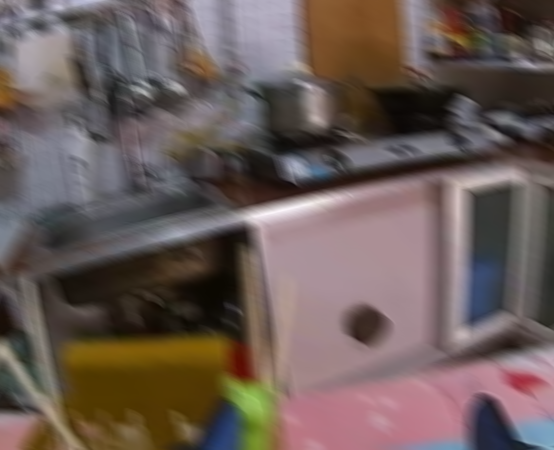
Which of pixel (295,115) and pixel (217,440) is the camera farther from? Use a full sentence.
Of the two, pixel (295,115) and pixel (217,440), the farther is pixel (295,115).

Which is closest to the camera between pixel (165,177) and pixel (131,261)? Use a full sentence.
Between pixel (165,177) and pixel (131,261), the one closer to the camera is pixel (131,261).

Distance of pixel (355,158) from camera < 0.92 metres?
No.

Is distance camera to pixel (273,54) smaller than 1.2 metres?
No.

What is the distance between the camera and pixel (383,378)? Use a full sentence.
In this image, the depth of pixel (383,378) is roughly 1.44 metres.

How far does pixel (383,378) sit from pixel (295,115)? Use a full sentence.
The real-world distance between pixel (295,115) and pixel (383,378) is approximately 0.86 metres.

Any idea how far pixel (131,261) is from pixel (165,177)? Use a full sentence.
The distance from pixel (131,261) to pixel (165,177) is 0.49 metres.

